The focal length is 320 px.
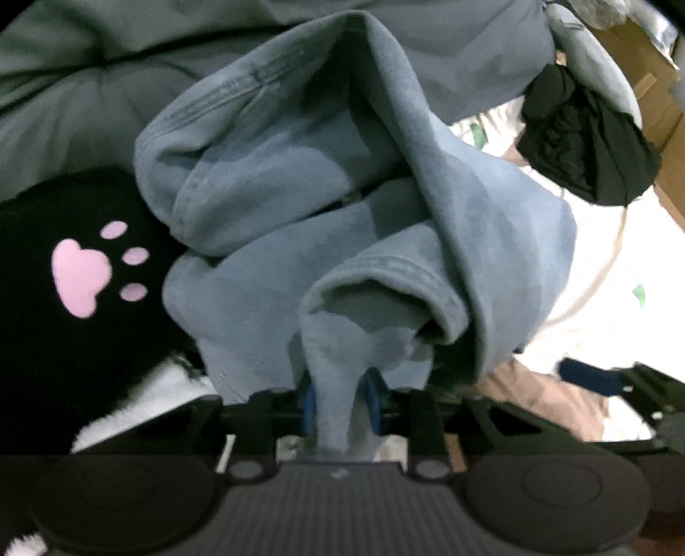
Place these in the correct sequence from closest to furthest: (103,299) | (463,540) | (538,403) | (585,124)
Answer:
(463,540)
(103,299)
(538,403)
(585,124)

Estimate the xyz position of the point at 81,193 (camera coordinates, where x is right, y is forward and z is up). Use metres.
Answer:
(-0.193, 0.163, 0.070)

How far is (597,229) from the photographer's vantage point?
0.330 meters

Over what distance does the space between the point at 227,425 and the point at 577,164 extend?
0.468 metres

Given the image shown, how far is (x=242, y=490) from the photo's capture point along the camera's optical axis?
4.8 centimetres

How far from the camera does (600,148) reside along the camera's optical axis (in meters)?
0.315

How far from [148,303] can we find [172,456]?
0.152 metres

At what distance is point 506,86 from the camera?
30.8 cm

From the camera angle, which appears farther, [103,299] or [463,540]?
[103,299]

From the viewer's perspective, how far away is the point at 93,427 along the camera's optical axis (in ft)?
0.481

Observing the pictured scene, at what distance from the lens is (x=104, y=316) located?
0.153 meters

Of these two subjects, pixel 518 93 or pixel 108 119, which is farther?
pixel 518 93

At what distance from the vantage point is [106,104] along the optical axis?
16.7 cm

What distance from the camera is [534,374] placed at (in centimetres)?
23.3

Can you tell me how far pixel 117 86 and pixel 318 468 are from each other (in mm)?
289

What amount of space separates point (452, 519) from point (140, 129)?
0.294 m

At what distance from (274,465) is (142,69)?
28.0cm

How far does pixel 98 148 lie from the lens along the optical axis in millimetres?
178

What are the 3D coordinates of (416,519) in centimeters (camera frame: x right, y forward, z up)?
(1.2, 4.2, -3.8)

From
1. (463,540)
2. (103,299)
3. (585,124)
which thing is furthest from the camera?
(585,124)

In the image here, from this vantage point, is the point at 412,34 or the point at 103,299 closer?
the point at 103,299

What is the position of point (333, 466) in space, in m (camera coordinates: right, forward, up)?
(-0.003, 0.058, -0.036)

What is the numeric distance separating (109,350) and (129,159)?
15.0 centimetres
